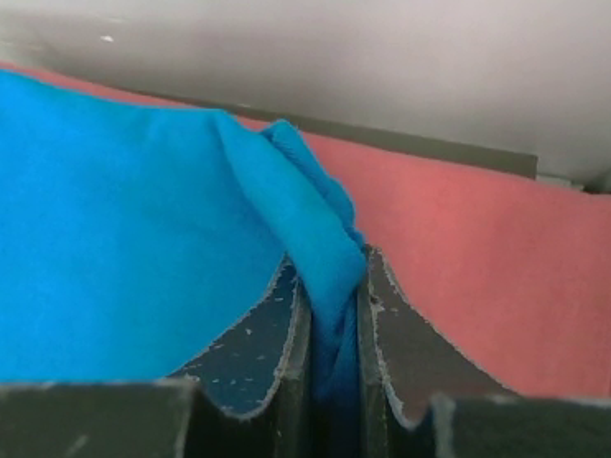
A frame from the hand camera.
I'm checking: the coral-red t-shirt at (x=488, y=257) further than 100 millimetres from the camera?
yes
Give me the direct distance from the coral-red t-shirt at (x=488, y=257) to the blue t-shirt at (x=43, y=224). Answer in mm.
142 millimetres
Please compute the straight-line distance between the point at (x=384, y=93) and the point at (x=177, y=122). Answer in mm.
96 millimetres
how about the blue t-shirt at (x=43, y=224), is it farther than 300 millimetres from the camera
no
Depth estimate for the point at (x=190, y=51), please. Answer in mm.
242 millimetres
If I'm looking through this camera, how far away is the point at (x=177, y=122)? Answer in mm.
182 millimetres
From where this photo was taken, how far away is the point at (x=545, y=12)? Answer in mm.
185 millimetres
